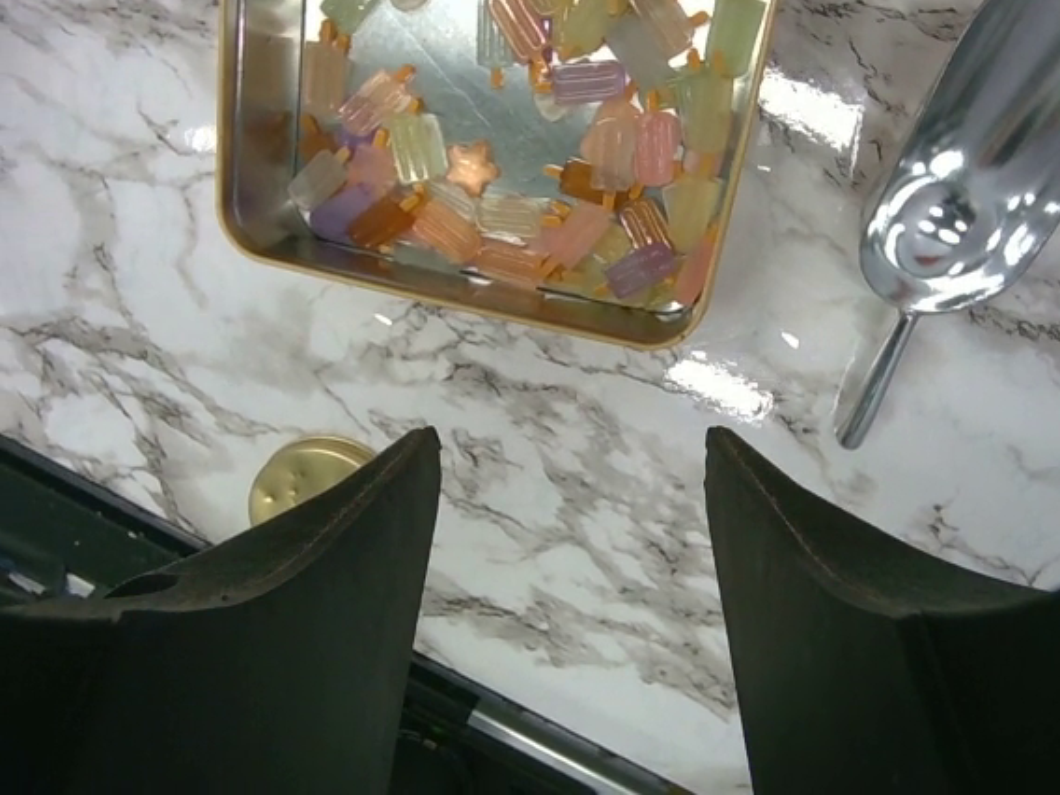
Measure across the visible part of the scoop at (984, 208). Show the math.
True size ≈ 5.8 cm
Edge pixels: (897, 160), (1044, 242)
Size in the image = √((1044 - 897)² + (242 - 160)²) = 168 px
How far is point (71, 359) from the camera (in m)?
0.364
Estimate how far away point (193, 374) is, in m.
0.355
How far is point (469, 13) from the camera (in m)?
0.279
